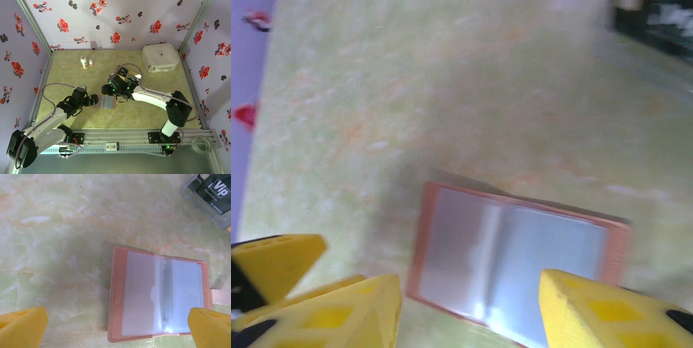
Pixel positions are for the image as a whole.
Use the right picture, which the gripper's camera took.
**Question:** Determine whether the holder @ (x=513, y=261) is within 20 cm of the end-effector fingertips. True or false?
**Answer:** True

